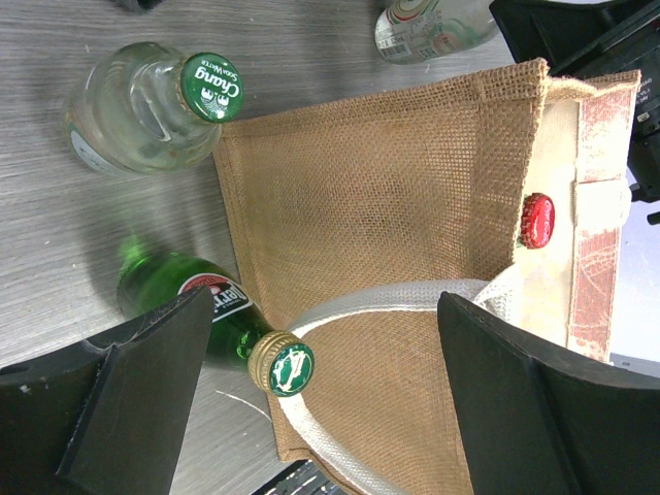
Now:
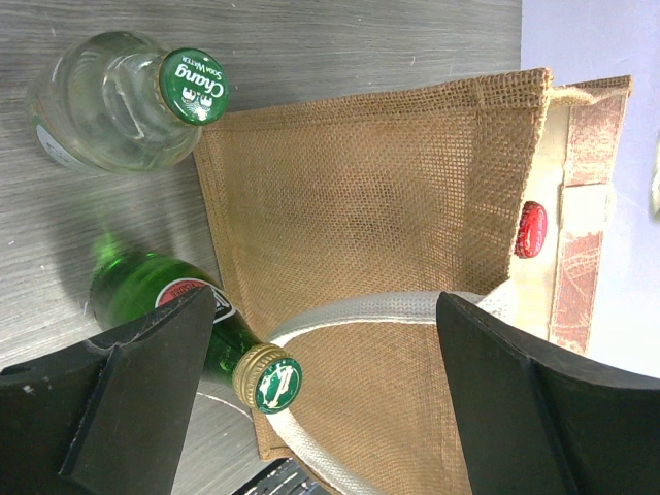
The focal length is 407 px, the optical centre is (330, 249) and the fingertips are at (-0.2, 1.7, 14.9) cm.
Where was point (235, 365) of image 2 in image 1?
[251, 351]
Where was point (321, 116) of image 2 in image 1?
[333, 117]
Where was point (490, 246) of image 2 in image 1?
[495, 234]
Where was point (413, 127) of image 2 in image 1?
[419, 123]
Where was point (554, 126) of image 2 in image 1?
[563, 123]
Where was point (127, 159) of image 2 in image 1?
[152, 159]
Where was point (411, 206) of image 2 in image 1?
[421, 201]
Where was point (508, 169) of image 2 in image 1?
[510, 158]
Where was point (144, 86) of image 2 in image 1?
[167, 89]
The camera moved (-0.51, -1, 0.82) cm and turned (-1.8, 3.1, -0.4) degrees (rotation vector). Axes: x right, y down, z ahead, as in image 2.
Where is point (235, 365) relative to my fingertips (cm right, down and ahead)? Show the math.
Match in image 1: (251, 351)
Lens distortion: small
With the camera's turn undone = (251, 351) rotated by (1.8, -3.1, 0.4) degrees = (228, 338)
Parallax in y = 338 − 365 = -27 px
Pixels from centre = 338 − 249 = 89 px
Depth = (focal length × move down − pixels from centre × move ahead) / parallax = (407 × (-1) − 89 × 0.82) / (-27) = (-407 − 72.98) / (-27) = -479.98 / (-27) = 17.8 cm
Right of the camera = (x − centre x) × depth / focal length = (235 − 330) × 17.8 / 407 = -4.2 cm
Down from the camera = (y − centre y) × depth / focal length = (365 − 249) × 17.8 / 407 = 5.1 cm
Offset = (right, down, depth) − fingertips = (-4.2, 5.1, 17.8) − (-0.2, 1.7, 14.9) = (-4.0, 3.4, 2.9) cm
Is that point where the fingertips would close? no
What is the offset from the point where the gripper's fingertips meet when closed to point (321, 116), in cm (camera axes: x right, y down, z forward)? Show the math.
Match in image 1: (333, 117)
Lens distortion: small
With the camera's turn undone = (333, 117) rotated by (1.8, -3.1, 0.4) degrees = (312, 103)
Parallax in y = 103 − 116 = -13 px
Pixels from centre = 103 − 249 = -146 px
Depth = (focal length × move down − pixels from centre × move ahead) / parallax = (407 × (-1) − (-146) × 0.82) / (-13) = (-407 − (-119.72)) / (-13) = -287.28 / (-13) = 22.1 cm
Right of the camera = (x − centre x) × depth / focal length = (321 − 330) × 22.1 / 407 = -0.5 cm
Down from the camera = (y − centre y) × depth / focal length = (116 − 249) × 22.1 / 407 = -7.2 cm
Offset = (right, down, depth) − fingertips = (-0.5, -7.2, 22.1) − (-0.2, 1.7, 14.9) = (-0.3, -8.9, 7.2) cm
Is that point where the fingertips would close? no
